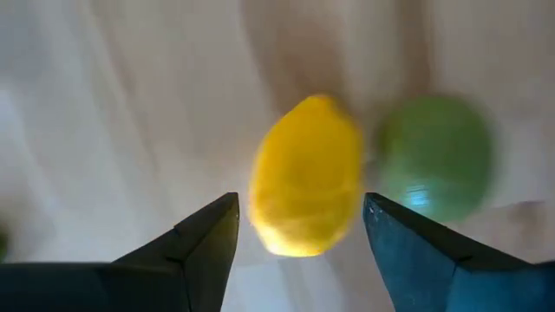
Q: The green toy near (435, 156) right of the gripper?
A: Yep.
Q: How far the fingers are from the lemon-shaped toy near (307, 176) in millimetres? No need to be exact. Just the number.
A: 13
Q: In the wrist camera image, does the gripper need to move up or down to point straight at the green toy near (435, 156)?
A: up
